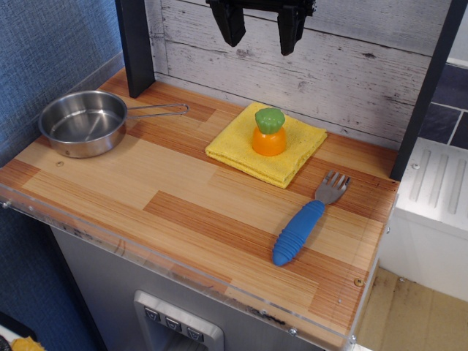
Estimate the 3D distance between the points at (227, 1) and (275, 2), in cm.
4.6
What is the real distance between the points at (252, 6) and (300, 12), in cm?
4.4
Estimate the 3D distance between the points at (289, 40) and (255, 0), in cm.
4.5
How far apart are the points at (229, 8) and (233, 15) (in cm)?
1.2
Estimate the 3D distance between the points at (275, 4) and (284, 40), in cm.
3.1
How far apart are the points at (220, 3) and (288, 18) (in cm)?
6.4
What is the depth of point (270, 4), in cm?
37.8
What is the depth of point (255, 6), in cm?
38.6
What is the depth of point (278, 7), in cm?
37.7
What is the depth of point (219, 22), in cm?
40.7
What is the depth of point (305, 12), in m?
0.37
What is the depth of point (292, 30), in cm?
37.8
